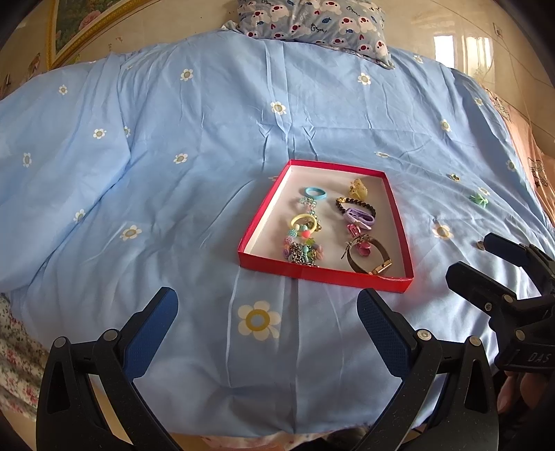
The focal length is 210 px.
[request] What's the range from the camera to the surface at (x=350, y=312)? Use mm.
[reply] Approximately 201 mm.
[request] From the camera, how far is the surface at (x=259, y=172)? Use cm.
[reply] Approximately 50.1 cm.
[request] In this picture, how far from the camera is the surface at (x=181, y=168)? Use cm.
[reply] Approximately 54.8 cm.
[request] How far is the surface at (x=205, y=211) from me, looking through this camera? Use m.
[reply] Approximately 0.368 m.
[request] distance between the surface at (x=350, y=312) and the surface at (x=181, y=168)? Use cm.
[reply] Approximately 54.1 cm.
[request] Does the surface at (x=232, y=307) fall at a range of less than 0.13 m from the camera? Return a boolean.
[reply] False
